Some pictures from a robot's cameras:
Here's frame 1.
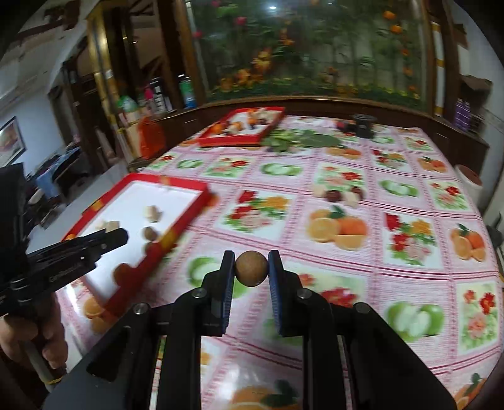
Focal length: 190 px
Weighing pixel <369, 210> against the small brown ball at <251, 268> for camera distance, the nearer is the small brown ball at <251, 268>.
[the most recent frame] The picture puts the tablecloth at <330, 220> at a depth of 22.2 cm.
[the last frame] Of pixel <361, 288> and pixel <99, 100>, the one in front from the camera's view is pixel <361, 288>.
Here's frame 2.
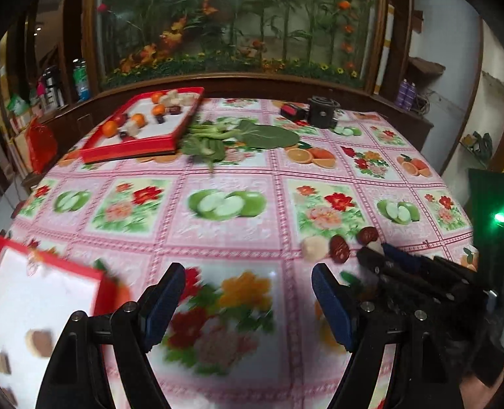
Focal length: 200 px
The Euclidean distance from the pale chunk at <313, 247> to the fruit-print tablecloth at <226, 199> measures 9.5 cm.
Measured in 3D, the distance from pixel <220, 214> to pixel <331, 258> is 10.5 cm.
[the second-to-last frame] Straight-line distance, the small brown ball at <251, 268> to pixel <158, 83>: 177.8 cm.
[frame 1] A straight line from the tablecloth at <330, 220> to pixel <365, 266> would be 7.3 cm long.
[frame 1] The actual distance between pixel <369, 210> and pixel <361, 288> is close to 11.6 cm.
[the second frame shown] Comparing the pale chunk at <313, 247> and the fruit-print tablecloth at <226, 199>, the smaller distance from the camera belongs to the pale chunk.
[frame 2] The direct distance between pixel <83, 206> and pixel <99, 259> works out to 8.9 cm.
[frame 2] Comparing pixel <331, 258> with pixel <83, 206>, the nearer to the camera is pixel <331, 258>.
